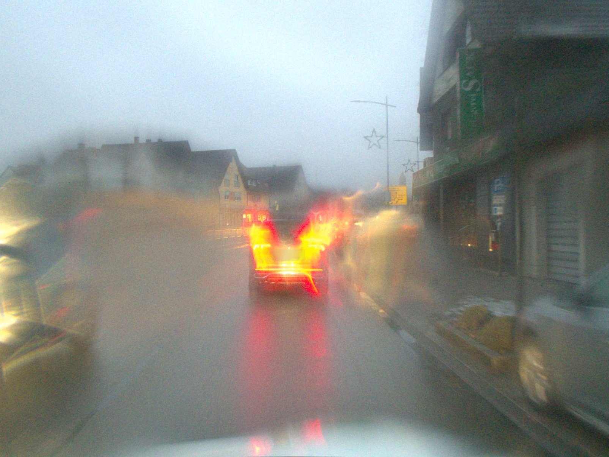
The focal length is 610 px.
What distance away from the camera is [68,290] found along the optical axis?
662 centimetres

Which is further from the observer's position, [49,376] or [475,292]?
[475,292]

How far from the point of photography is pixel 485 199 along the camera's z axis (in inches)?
645

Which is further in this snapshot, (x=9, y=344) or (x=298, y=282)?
(x=298, y=282)

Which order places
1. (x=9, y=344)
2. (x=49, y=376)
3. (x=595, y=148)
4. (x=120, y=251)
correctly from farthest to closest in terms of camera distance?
(x=120, y=251), (x=595, y=148), (x=49, y=376), (x=9, y=344)

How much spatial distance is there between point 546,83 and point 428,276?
9.85m

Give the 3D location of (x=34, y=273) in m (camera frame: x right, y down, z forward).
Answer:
(-2.59, 0.41, 5.83)

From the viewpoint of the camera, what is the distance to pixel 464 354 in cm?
727

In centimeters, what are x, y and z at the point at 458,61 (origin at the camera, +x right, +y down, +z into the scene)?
(177, -182, 710)

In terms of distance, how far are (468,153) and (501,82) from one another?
0.91 metres

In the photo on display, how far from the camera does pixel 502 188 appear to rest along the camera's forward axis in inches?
641

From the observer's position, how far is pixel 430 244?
27.6m

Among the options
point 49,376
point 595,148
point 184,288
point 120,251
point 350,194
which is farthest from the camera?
point 350,194

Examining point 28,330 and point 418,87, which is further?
point 418,87

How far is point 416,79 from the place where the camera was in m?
7.31

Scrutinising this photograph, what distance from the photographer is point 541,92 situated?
871 centimetres

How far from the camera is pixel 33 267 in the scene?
590 centimetres

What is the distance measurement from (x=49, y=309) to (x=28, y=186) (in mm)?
70924

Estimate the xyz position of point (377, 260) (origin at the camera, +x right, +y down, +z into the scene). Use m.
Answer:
(2.20, 0.91, 18.47)

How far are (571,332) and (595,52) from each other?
4.18m

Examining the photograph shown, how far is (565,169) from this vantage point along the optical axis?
13759 mm

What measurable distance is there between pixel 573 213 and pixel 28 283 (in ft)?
39.8

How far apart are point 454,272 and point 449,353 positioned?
1005cm
